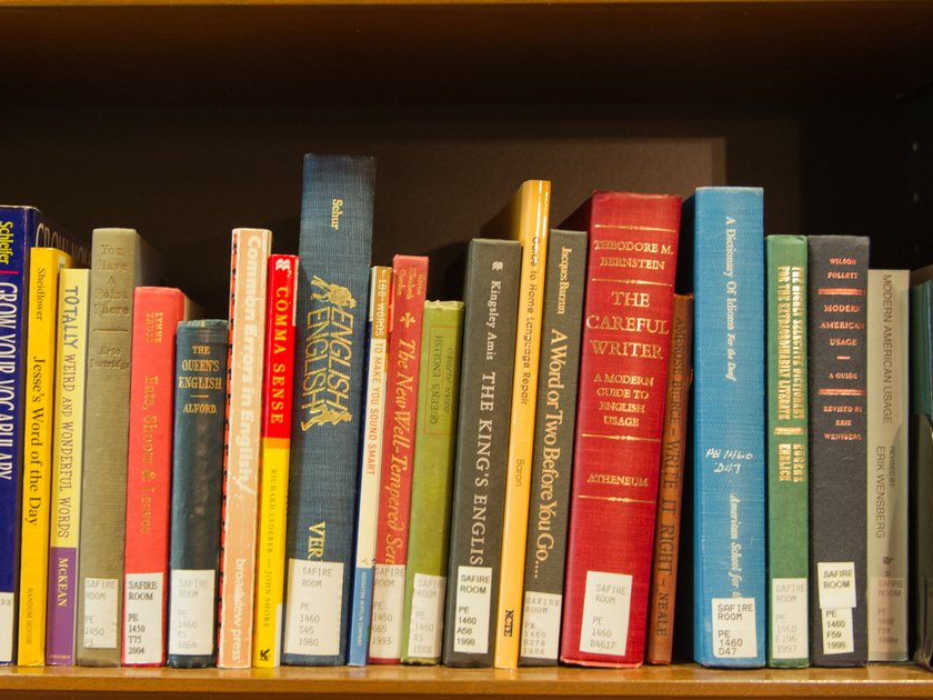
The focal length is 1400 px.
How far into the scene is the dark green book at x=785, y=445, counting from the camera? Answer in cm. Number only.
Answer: 70.6
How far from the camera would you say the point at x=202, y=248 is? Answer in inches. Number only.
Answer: 35.0
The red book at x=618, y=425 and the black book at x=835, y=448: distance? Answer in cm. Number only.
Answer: 11.1
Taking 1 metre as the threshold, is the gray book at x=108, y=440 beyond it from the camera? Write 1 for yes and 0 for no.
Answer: 0
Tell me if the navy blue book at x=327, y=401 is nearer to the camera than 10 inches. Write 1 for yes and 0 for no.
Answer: 0
